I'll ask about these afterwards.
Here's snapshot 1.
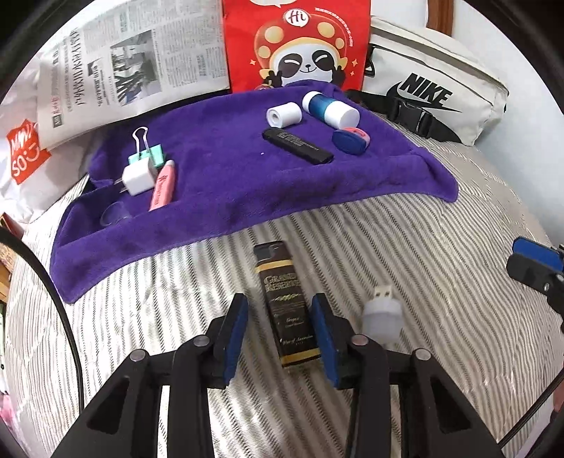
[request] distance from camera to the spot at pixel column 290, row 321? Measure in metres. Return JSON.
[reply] {"value_m": 0.11}
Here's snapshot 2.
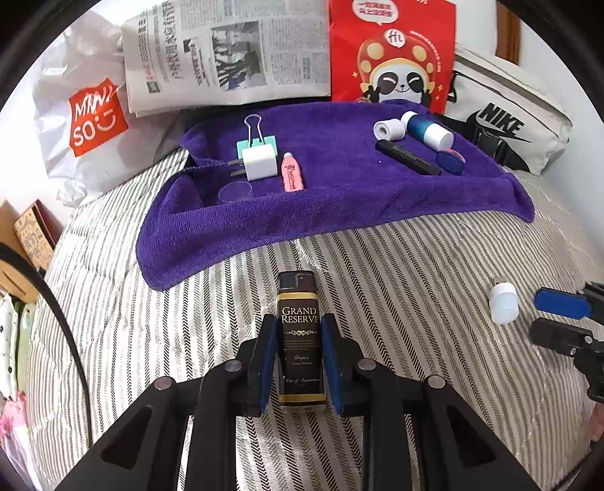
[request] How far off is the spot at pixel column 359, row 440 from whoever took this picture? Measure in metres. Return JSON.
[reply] {"value_m": 0.09}
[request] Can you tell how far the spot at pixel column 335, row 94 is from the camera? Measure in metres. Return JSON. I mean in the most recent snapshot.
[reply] {"value_m": 0.27}
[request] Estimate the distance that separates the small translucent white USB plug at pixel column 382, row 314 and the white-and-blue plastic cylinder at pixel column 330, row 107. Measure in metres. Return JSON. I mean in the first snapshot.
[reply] {"value_m": 0.23}
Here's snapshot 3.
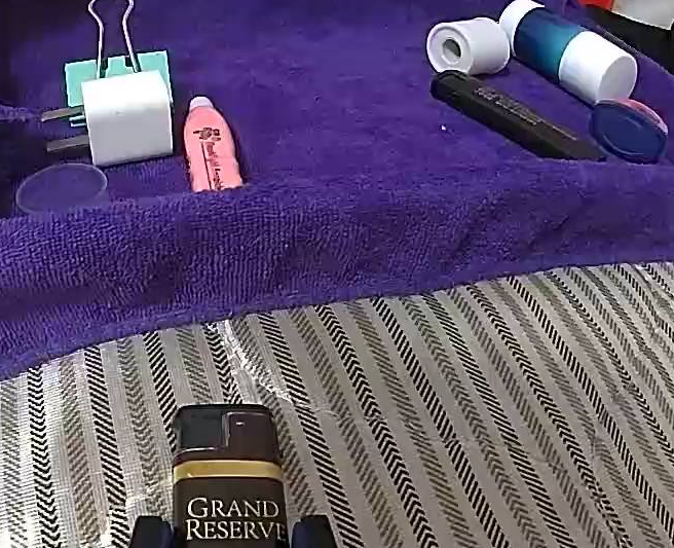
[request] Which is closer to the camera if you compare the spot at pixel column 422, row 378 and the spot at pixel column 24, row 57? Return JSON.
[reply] {"value": "spot at pixel column 422, row 378"}
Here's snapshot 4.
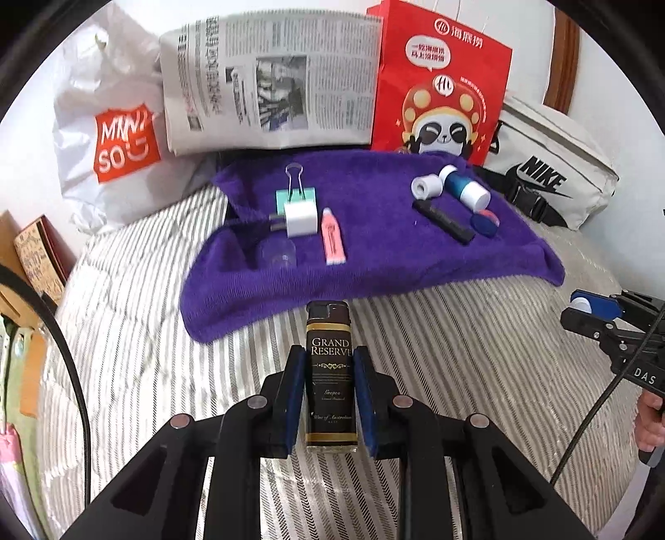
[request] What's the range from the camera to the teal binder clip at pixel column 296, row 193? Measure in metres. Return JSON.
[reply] {"value_m": 0.25}
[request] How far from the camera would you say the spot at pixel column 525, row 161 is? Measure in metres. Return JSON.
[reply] {"value_m": 0.31}
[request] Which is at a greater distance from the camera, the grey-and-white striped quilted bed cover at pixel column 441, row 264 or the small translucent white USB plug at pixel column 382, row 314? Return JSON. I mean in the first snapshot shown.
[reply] {"value": "grey-and-white striped quilted bed cover"}
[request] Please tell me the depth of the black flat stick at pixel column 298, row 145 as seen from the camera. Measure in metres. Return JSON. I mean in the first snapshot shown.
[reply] {"value_m": 0.19}
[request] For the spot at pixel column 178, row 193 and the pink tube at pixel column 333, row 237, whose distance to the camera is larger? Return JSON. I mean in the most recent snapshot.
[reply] {"value": "spot at pixel column 178, row 193"}
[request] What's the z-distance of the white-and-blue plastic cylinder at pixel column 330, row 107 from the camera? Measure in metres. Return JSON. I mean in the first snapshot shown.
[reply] {"value_m": 0.21}
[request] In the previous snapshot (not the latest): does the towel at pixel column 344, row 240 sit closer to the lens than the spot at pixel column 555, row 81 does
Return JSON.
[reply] {"value": true}
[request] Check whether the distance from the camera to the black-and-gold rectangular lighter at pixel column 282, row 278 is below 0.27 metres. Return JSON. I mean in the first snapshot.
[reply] {"value": true}
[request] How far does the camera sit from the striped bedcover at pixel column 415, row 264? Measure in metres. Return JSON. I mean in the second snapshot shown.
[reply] {"value_m": 0.15}
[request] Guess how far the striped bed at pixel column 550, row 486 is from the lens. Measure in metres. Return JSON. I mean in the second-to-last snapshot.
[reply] {"value_m": 0.14}
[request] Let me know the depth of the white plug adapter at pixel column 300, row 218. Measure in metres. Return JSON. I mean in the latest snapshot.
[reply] {"value_m": 0.22}
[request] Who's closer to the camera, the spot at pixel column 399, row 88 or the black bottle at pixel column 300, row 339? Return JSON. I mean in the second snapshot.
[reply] {"value": "black bottle at pixel column 300, row 339"}
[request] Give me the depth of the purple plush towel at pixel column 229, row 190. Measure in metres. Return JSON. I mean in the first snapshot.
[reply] {"value_m": 0.13}
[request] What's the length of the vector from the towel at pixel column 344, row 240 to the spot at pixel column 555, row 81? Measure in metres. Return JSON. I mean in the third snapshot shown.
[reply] {"value_m": 0.22}
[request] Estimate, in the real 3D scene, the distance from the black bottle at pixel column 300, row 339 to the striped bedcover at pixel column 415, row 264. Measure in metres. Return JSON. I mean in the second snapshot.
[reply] {"value_m": 0.10}
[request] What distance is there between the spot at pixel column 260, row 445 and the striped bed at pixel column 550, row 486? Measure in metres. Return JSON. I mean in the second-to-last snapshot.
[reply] {"value_m": 0.07}
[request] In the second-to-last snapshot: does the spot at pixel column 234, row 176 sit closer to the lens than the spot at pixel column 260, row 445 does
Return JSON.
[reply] {"value": false}
